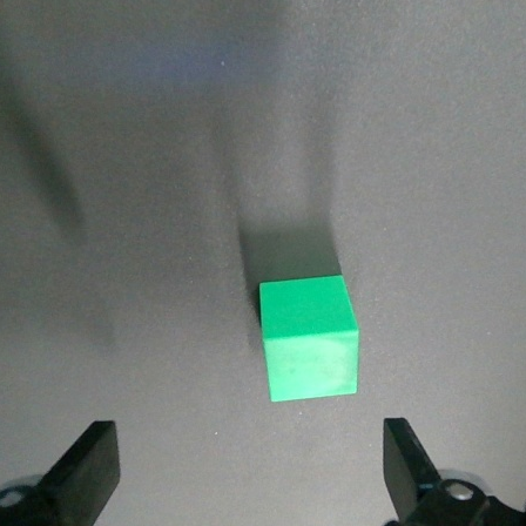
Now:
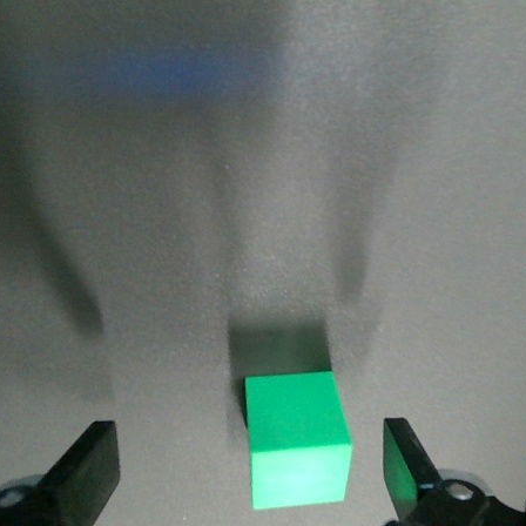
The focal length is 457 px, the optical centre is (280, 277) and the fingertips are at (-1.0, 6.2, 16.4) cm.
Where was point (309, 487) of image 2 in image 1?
[322, 376]
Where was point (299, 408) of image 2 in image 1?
[310, 303]
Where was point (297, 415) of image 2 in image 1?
[308, 309]
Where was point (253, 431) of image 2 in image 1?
[266, 322]
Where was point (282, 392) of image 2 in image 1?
[294, 293]
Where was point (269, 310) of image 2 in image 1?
[276, 214]
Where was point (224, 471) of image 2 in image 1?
[248, 382]
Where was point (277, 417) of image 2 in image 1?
[289, 312]
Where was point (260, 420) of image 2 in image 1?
[273, 315]
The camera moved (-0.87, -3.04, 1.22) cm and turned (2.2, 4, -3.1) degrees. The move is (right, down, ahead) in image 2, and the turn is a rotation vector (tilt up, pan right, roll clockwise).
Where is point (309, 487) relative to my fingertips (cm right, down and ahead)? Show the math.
Same point in image 1: (322, 376)
Lens distortion: small
With the camera's turn undone = (322, 376) rotated by (-2.2, -4, 3.1) degrees = (284, 395)
Parallax in y = 395 − 487 = -92 px
Pixels from centre = 395 − 277 = 118 px
Depth = (focal length × move down − pixels from centre × move ahead) / parallax = (457 × (-3.04) − 118 × 1.22) / (-92) = (-1389.28 − 143.96) / (-92) = -1533.24 / (-92) = 16.7 cm
Right of the camera = (x − centre x) × depth / focal length = (309 − 280) × 16.7 / 457 = 1.1 cm
Down from the camera = (y − centre y) × depth / focal length = (487 − 277) × 16.7 / 457 = 7.7 cm
Offset = (right, down, depth) − fingertips = (1.1, 7.7, 16.7) − (-1.0, 6.2, 16.4) = (2.1, 1.5, 0.3) cm
Between the fingers? maybe
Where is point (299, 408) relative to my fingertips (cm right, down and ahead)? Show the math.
Same point in image 1: (310, 303)
Lens distortion: small
With the camera's turn undone = (310, 303) rotated by (-2.2, -4, 3.1) degrees = (276, 321)
Parallax in y = 321 − 408 = -87 px
Pixels from centre = 321 − 277 = 44 px
Depth = (focal length × move down − pixels from centre × move ahead) / parallax = (457 × (-3.04) − 44 × 1.22) / (-87) = (-1389.28 − 53.68) / (-87) = -1442.96 / (-87) = 16.6 cm
Right of the camera = (x − centre x) × depth / focal length = (299 − 280) × 16.6 / 457 = 0.7 cm
Down from the camera = (y − centre y) × depth / focal length = (408 − 277) × 16.6 / 457 = 4.8 cm
Offset = (right, down, depth) − fingertips = (0.7, 4.8, 16.6) − (-1.0, 6.2, 16.4) = (1.7, -1.4, 0.2) cm
Between the fingers? maybe
